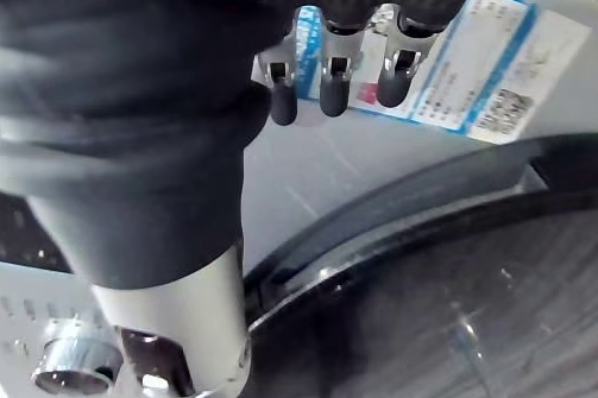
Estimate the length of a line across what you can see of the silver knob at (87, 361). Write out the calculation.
Physical span ~ 4.8 cm
Edges: (43, 350), (119, 370)
Span in pixels = sqrt((119 - 43)**2 + (370 - 350)**2) = 79 px
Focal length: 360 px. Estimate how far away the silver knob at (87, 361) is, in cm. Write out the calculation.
Depth = focal length * physical span / span in pixels = 360 * 4.8 / 79 = 21.9 cm
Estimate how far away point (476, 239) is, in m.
0.19
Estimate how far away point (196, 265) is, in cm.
6.5
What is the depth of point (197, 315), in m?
0.07
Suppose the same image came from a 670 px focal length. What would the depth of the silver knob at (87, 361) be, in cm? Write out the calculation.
Depth = focal length * physical span / span in pixels = 670 * 4.8 / 79 = 40.7 cm
